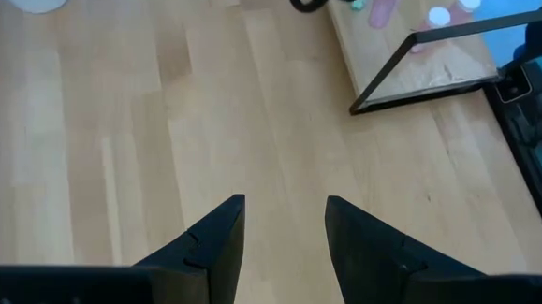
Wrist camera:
Input: Distance and direction, both horizontal and vertical, from the gripper's aim to the pink bottle at (378, 23)? Report lengths in millimetres. Roughly is fine.
Output: The sideways and vertical offset from the gripper's axis to the pink bottle at (378, 23) is 135mm to the right and 83mm up.
Input: how much do i slide the jaws over and up or down so they're lined up on the white cap at (469, 0)
Report lengths in millimetres. Roughly is fine.
Output: The gripper is lined up with the white cap at (469, 0) once it moves 244mm to the right and 111mm up.
Input: Still short of the white cap at (469, 0) after the jaws advance 100mm straight ahead?
Output: Yep
